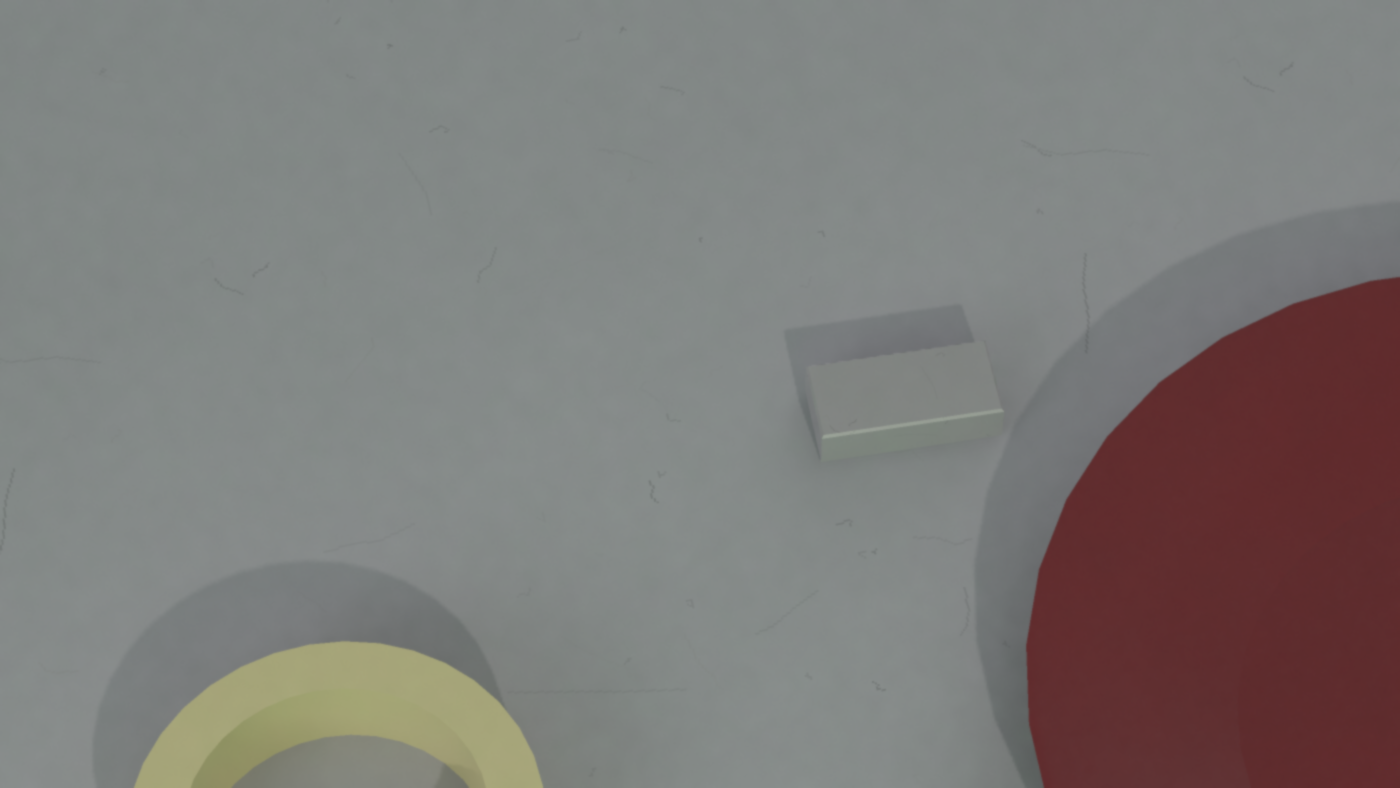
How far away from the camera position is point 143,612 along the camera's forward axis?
95.1cm

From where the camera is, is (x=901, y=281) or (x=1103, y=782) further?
(x=901, y=281)

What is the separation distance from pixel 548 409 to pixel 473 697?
107 mm

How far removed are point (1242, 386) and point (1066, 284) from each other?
6.7 centimetres

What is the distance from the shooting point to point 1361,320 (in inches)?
38.27

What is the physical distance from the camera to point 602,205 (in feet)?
3.36

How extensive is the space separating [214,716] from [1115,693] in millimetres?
227

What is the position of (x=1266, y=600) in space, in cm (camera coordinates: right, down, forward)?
(14.8, 5.4, 94.3)

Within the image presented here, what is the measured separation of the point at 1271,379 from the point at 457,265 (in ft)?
0.75

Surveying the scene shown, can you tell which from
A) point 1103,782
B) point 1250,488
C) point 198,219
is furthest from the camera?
point 198,219

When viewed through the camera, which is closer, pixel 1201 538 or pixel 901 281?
pixel 1201 538

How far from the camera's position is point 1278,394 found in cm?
96.4

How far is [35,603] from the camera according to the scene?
953 millimetres

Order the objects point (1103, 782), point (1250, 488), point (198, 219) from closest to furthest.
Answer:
point (1103, 782), point (1250, 488), point (198, 219)

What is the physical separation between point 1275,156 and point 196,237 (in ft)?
1.01

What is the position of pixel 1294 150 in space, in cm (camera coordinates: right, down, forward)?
(17.0, -6.9, 103.2)

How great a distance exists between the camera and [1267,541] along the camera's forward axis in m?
0.95

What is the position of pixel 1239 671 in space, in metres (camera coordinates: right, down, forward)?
(0.139, 0.071, 0.931)

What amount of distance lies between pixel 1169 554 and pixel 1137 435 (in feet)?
0.11

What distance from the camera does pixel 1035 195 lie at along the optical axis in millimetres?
1024

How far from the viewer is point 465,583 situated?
954 mm

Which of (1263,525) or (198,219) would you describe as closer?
(1263,525)

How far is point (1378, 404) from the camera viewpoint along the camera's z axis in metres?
0.97
